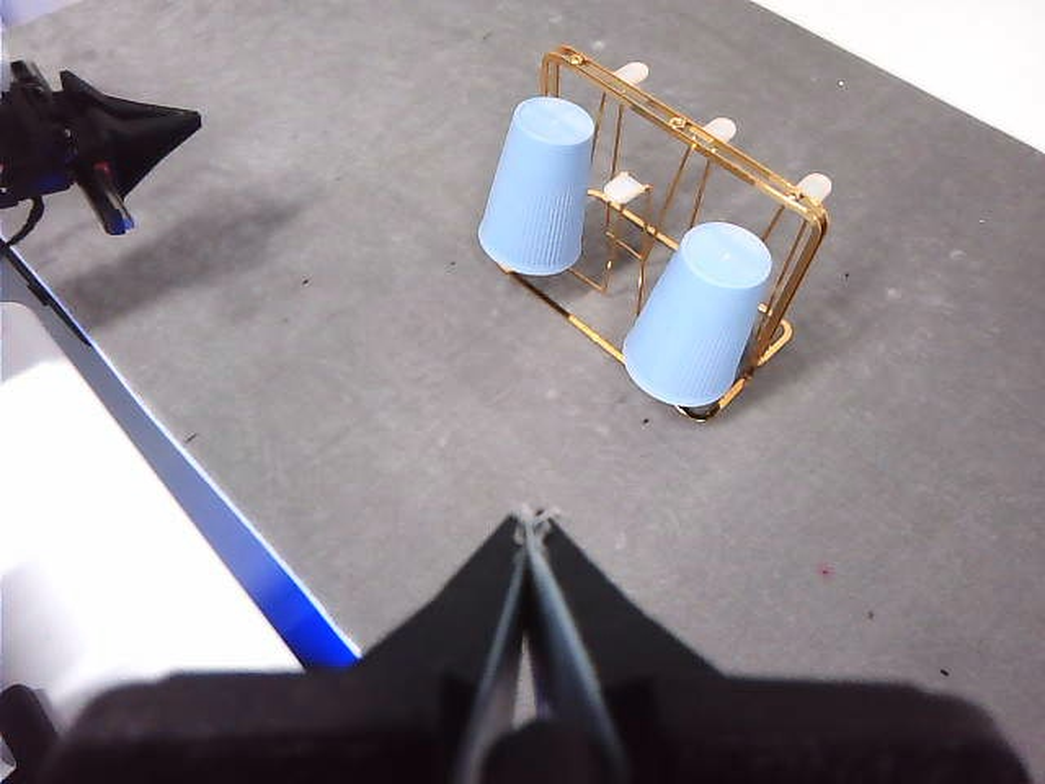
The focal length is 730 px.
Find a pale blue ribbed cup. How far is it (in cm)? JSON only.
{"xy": [531, 227], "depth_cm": 51.5}
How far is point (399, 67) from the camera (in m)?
0.747
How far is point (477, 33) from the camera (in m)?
0.785
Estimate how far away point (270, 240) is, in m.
0.616
